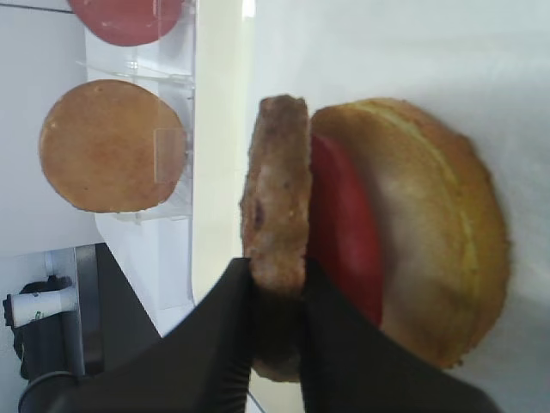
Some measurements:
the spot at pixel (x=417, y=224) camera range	0.118m.
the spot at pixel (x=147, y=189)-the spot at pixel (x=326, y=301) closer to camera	The spot at pixel (x=326, y=301).
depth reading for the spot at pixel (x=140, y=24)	0.280m.
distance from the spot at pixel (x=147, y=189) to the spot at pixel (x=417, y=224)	0.229m.
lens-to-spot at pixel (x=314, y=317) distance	0.085m.
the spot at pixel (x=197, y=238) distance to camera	0.262m.
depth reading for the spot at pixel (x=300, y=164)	0.104m.
